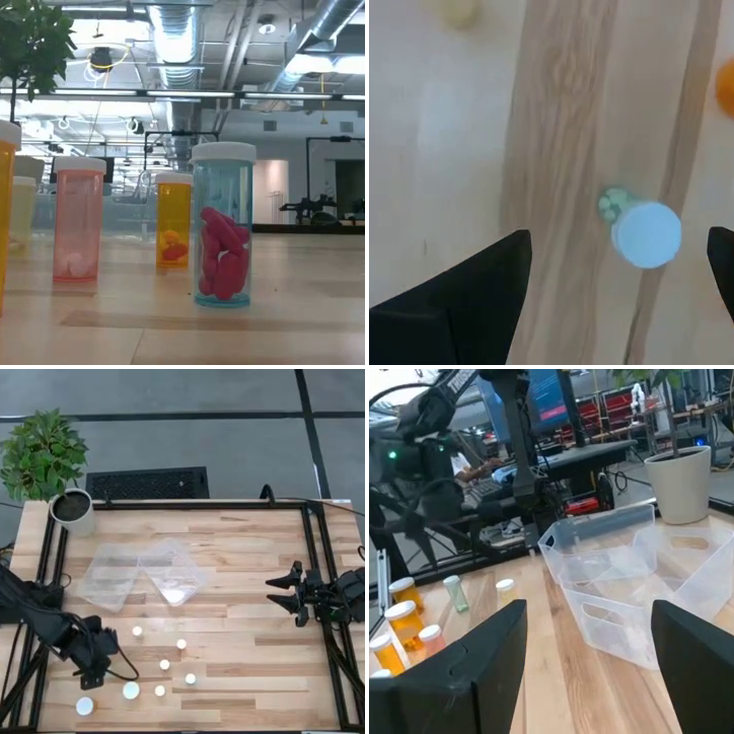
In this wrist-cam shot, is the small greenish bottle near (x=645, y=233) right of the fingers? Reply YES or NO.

YES.

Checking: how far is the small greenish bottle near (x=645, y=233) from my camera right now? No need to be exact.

About 5 inches.

